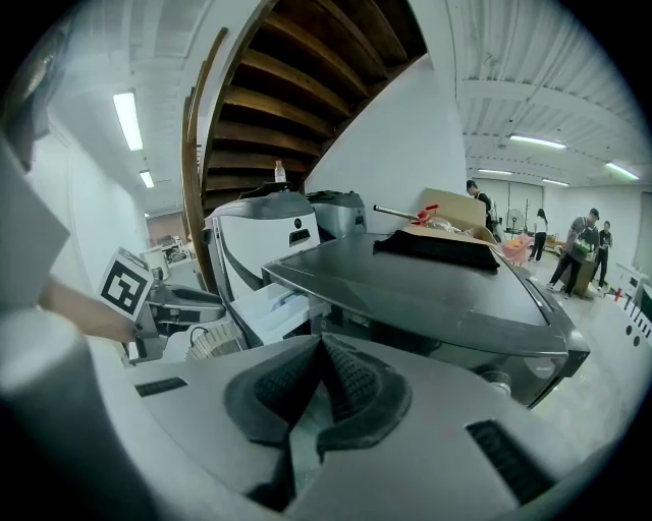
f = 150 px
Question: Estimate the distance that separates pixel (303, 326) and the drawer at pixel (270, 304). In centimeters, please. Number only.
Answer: 10.9

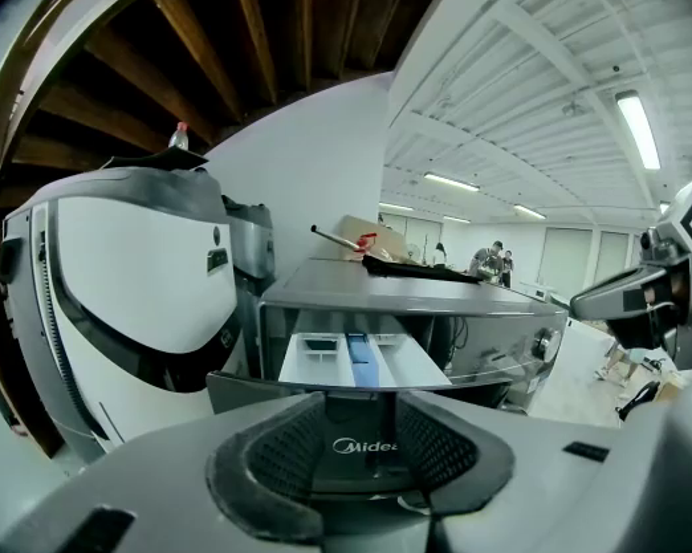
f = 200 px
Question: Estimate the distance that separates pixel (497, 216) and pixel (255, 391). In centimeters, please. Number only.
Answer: 599.6

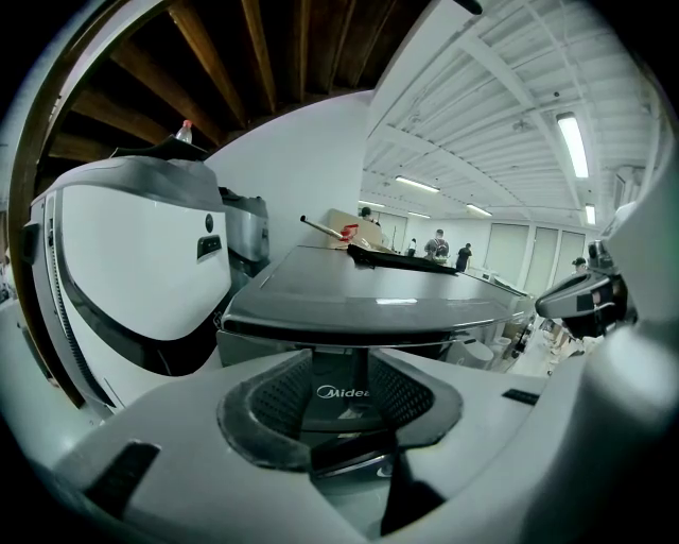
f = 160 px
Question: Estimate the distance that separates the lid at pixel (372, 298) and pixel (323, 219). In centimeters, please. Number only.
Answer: 140.4

